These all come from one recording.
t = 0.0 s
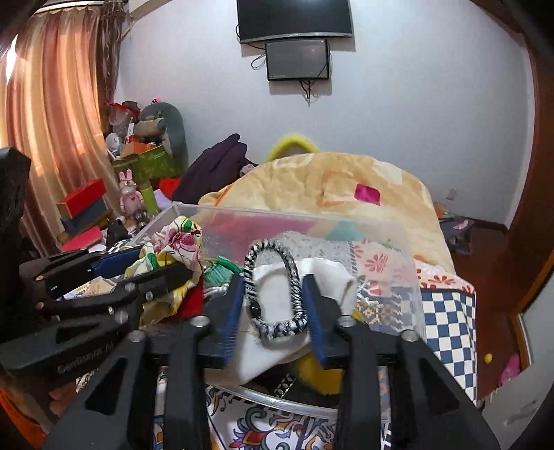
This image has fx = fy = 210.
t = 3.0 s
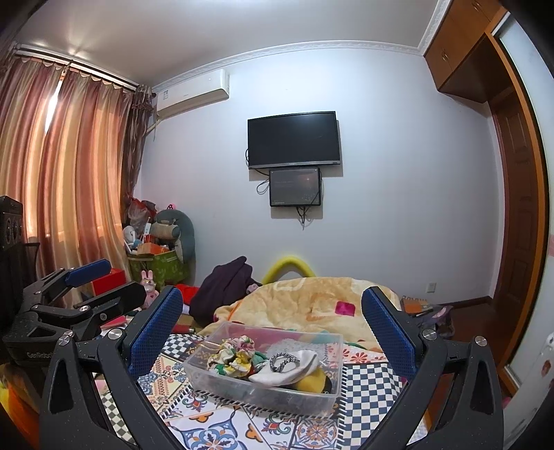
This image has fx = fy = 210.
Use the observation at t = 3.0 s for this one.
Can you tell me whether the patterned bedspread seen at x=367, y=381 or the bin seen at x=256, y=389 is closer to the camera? The bin
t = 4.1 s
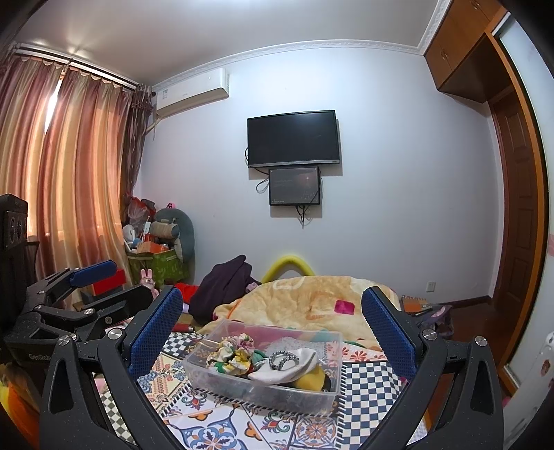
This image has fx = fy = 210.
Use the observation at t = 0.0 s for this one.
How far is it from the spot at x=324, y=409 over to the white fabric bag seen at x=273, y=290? 7.4 centimetres
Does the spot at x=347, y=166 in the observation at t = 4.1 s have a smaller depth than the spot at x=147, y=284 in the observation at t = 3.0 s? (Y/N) N
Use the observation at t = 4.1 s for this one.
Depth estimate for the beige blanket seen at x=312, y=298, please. 88.4 centimetres
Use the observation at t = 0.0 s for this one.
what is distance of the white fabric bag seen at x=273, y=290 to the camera 12.2 centimetres
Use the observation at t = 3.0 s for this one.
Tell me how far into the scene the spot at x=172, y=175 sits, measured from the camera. 195.4 centimetres
